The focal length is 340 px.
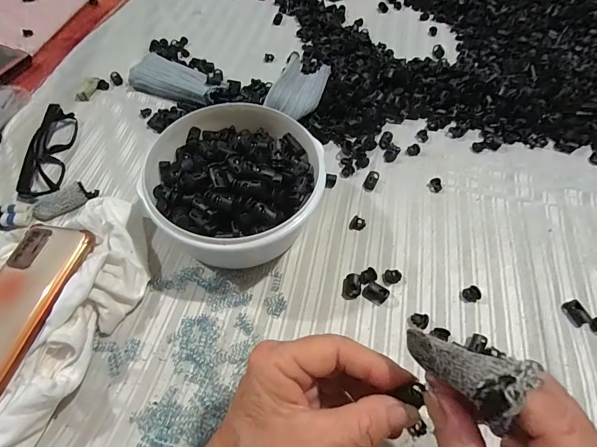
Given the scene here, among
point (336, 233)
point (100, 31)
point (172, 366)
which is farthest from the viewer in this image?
point (100, 31)

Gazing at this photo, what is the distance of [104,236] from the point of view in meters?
0.311

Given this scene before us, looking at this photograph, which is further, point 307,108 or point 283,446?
point 307,108

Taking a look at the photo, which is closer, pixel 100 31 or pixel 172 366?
pixel 172 366

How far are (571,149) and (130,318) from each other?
52.1cm

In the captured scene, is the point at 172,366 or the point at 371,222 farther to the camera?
the point at 371,222

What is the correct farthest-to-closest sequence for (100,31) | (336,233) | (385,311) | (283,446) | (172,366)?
(100,31) → (336,233) → (385,311) → (172,366) → (283,446)

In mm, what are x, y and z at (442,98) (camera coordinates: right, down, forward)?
(180, -160, 450)

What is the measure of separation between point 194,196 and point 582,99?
1.571 ft

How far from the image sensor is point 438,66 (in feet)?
1.512

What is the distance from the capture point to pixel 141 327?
11.64 inches

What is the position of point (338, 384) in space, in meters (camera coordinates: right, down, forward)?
(0.023, 0.098, 0.218)

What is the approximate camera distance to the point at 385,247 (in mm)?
357

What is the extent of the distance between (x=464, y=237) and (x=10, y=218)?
1.535ft

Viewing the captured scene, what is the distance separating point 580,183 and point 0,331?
1.913 ft

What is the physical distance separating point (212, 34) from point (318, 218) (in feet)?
1.259

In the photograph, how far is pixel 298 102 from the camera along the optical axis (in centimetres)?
40.3

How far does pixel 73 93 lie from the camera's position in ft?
1.426

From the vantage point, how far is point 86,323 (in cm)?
27.3

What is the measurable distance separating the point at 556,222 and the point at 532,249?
0.048 m

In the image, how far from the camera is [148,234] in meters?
0.336

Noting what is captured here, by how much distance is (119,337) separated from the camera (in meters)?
0.288

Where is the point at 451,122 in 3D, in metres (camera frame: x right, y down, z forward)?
(0.189, -0.128, 0.449)
